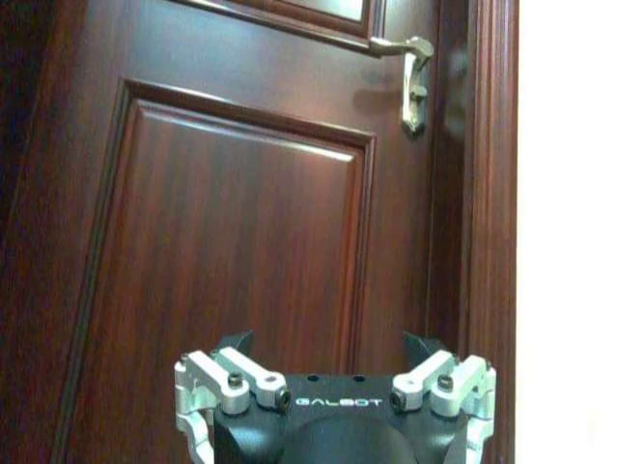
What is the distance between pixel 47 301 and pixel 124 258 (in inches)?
4.42

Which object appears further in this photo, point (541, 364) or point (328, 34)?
point (328, 34)

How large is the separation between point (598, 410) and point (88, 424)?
2.456 feet

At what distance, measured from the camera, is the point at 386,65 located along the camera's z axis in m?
0.594

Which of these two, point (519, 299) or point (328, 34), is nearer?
point (519, 299)

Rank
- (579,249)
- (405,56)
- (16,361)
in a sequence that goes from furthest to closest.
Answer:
(405,56) > (579,249) > (16,361)

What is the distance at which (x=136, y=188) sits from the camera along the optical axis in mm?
499

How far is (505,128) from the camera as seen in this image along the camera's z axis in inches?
18.99

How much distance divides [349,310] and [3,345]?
0.512m

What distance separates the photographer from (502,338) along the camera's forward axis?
440mm

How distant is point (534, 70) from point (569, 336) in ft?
1.085

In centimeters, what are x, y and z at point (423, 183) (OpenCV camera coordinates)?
(20.4, -7.4, 57.8)

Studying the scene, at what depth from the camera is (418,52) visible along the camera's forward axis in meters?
0.551

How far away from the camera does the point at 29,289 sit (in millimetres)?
459

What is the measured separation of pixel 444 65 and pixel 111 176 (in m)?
0.598

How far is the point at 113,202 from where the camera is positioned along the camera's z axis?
19.30 inches

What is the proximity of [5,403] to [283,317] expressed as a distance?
39.9cm

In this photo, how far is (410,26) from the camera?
0.617 metres

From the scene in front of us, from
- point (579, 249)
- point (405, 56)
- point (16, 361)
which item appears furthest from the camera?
point (405, 56)

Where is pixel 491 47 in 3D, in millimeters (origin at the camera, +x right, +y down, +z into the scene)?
(290, -229, 503)

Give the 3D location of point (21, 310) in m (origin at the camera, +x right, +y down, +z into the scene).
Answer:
(-0.425, 0.081, 0.455)

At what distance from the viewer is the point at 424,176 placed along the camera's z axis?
22.83 inches
